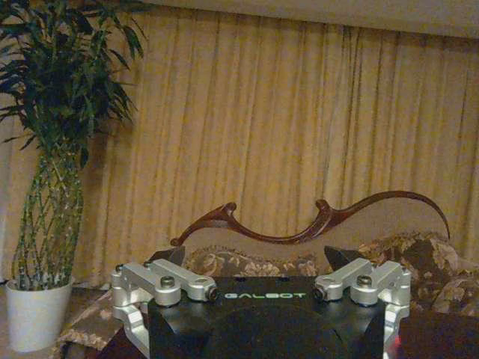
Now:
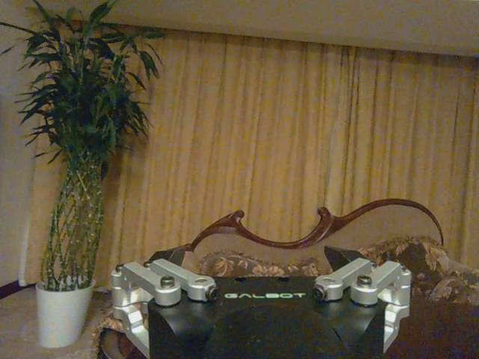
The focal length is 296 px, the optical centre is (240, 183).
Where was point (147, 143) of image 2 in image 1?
[132, 129]
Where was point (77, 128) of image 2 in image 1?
[50, 110]
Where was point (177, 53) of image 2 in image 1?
[166, 32]
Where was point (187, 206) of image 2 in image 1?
[176, 198]
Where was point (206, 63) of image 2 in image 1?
[198, 43]
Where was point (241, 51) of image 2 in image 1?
[235, 31]
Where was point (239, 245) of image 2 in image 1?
[230, 240]
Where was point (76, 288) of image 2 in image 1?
[53, 286]
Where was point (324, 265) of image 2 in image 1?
[323, 263]
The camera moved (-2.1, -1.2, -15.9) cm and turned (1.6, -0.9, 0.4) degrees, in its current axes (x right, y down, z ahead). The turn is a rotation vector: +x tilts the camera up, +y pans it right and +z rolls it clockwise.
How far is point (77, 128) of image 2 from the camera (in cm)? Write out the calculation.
Match in image 1: (50, 110)
Lens distortion: small
Corrected for the turn = (50, 110) rotated by (-1.6, 0.9, -0.4) degrees = (57, 121)
Parallax in x = 57 - 77 = -20 px
Pixels from centre = 57 - 240 = -183 px
Depth = (focal length × move right - pixels from centre × move ahead) / parallax = (296 × (-2.1) - (-183) × (-15.9)) / (-20) = (-621.6 - 2909.7) / (-20) = -3531.3 / (-20) = 176.6 cm
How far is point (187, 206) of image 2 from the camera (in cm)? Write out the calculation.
Match in image 1: (176, 198)
Lens distortion: small
Corrected for the turn = (176, 198) rotated by (-1.6, 0.9, -0.4) degrees = (181, 207)
Parallax in x = 181 - 187 = -6 px, too small to triangulate
Estimated depth ≈ 250.3 cm
